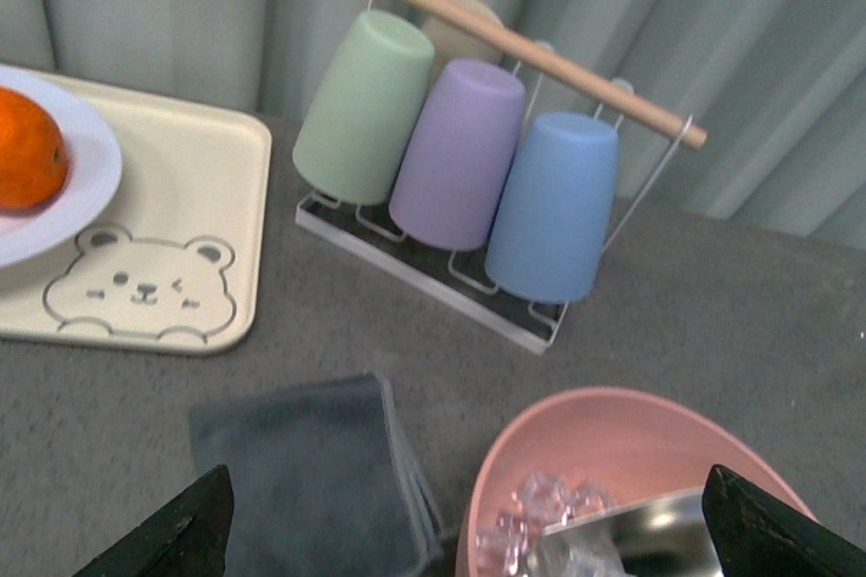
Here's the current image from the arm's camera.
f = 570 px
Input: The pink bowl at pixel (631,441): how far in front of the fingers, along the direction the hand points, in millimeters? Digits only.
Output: 182
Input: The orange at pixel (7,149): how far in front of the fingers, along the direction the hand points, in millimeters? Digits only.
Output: 276
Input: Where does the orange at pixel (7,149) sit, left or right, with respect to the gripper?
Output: left
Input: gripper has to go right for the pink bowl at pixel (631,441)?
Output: Yes
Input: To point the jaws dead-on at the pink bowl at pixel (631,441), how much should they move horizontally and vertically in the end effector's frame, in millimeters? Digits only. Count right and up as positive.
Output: 120, -139
